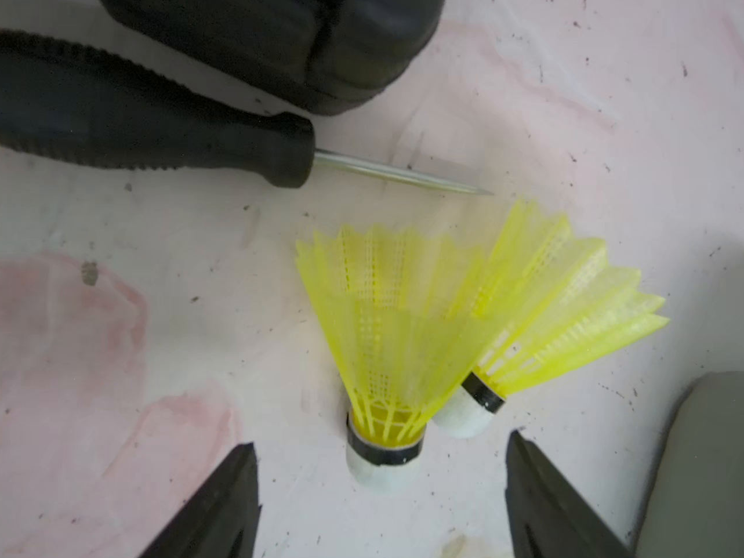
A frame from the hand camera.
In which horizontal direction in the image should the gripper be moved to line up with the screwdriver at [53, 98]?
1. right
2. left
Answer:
2. left
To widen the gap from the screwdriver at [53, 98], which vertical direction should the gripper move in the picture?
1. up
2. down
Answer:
2. down
